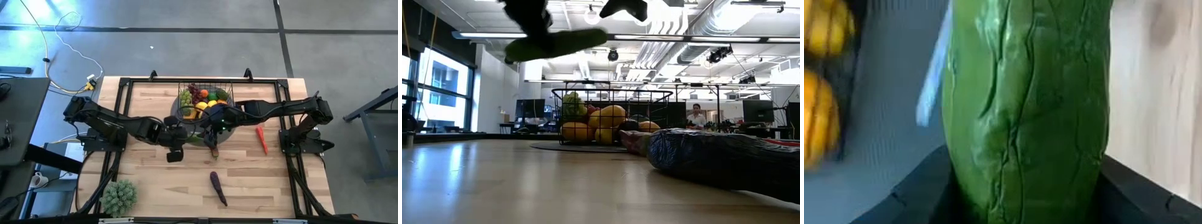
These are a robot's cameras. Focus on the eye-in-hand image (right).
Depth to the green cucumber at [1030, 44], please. Roughly 0.072 metres.
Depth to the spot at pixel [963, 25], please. Roughly 0.081 metres.
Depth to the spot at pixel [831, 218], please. Roughly 0.278 metres.
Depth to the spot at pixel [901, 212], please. Roughly 0.067 metres.
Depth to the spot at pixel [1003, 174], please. Roughly 0.075 metres.
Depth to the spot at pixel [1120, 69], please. Roughly 0.262 metres.
